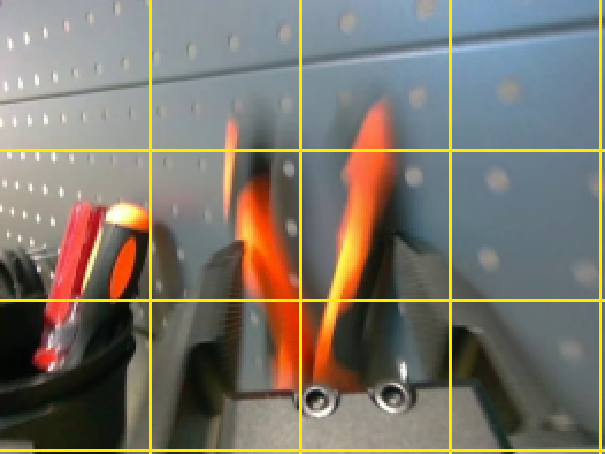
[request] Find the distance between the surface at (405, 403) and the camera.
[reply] approximately 6.8 cm
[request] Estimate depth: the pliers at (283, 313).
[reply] approximately 16.8 cm
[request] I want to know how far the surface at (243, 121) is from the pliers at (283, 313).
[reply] approximately 8.6 cm
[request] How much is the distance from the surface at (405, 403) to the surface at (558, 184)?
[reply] approximately 7.7 cm
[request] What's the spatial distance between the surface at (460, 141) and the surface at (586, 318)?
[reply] approximately 6.3 cm
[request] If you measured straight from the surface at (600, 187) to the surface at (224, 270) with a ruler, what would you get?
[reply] approximately 11.0 cm
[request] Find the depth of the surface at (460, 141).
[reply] approximately 11.2 cm
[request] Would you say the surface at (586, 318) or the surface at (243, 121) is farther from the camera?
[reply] the surface at (243, 121)
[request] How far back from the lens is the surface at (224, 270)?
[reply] approximately 12.2 cm
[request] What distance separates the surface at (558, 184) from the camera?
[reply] approximately 10.2 cm
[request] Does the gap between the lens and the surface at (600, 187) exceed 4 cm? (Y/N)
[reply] Y
